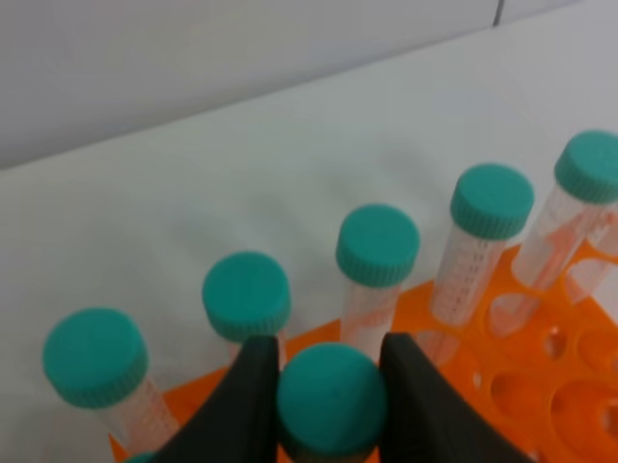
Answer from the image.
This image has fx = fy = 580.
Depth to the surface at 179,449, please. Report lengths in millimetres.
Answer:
80 mm
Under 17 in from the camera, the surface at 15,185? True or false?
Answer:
true
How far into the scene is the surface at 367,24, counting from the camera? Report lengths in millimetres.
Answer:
404 mm
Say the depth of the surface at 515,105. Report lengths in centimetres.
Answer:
40.0 cm
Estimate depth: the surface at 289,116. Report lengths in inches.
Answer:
15.3 in
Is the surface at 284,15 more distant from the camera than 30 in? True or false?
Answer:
false
